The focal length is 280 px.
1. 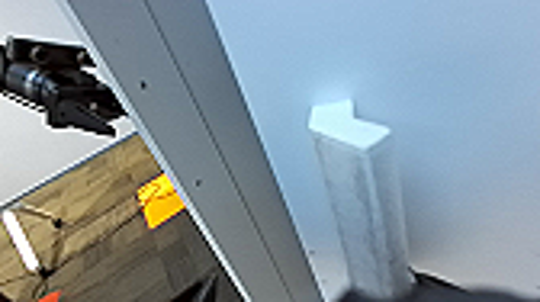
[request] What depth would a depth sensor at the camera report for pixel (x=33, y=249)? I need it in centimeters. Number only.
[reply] 209
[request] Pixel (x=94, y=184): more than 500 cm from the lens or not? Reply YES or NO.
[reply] NO
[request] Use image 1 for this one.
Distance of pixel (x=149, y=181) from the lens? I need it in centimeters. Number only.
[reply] 237
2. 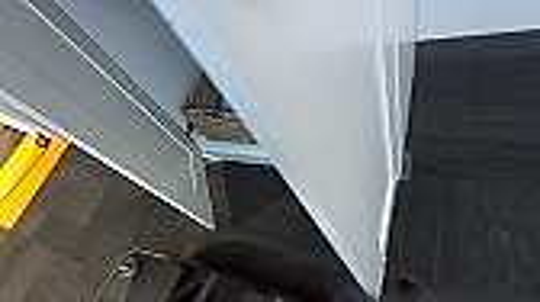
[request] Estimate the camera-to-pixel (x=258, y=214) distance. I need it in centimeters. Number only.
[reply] 106
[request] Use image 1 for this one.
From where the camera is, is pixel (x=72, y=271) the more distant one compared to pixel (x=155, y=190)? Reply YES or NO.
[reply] NO
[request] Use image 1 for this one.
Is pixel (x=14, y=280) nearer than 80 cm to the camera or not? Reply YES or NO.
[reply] NO
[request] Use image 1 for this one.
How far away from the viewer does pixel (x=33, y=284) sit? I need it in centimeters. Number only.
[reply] 177
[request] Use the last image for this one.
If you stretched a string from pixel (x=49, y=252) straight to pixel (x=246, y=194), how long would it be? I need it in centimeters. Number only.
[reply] 104
